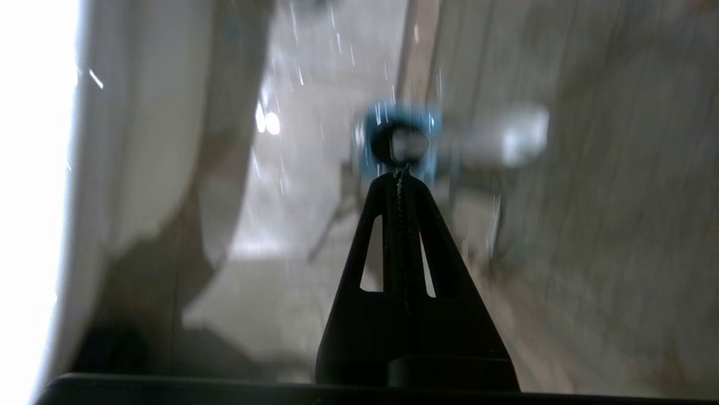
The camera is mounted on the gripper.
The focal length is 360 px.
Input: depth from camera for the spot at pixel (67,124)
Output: Maybe 187 mm.
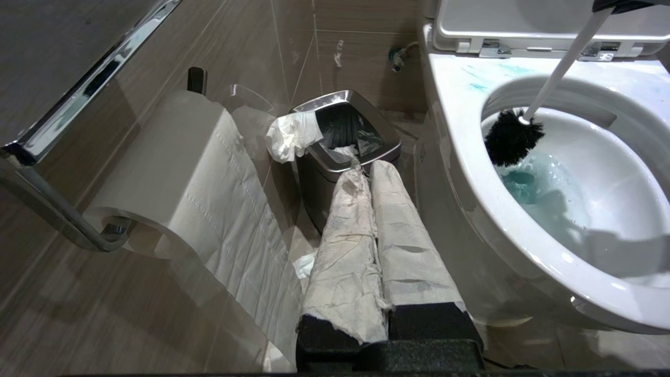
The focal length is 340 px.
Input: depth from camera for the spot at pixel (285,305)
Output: Maybe 449 mm.
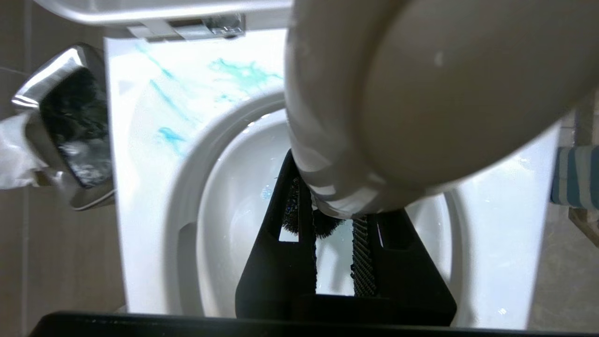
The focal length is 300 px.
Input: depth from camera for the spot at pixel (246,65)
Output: Maybe 274 mm.
